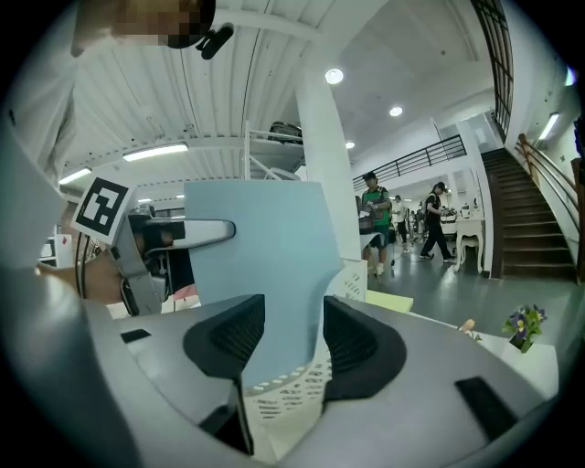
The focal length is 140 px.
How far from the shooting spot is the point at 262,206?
0.198m

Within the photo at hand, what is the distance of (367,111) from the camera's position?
412.2cm

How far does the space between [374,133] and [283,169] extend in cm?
681.1

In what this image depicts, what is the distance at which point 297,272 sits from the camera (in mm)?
197

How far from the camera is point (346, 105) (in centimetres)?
395.2

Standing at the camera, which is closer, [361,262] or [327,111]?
[361,262]

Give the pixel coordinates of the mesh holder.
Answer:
[288, 394]

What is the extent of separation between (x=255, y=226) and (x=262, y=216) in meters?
0.018

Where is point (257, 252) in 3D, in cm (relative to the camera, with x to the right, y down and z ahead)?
(-5.1, 3.3, 18.5)

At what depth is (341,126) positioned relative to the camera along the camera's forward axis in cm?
92.5

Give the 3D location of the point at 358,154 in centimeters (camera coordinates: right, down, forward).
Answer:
(371.7, -427.0, 703.9)

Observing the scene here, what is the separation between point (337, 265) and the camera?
0.742 ft

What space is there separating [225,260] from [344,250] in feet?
2.708

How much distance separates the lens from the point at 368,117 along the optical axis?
446.2cm

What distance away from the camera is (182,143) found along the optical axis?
1549mm

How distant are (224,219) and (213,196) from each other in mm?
37

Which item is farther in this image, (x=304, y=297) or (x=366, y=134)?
(x=366, y=134)

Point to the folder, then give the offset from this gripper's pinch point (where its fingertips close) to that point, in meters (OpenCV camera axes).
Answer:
[260, 242], offset (-0.040, -0.033, 0.083)

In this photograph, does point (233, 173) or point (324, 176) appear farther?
point (233, 173)
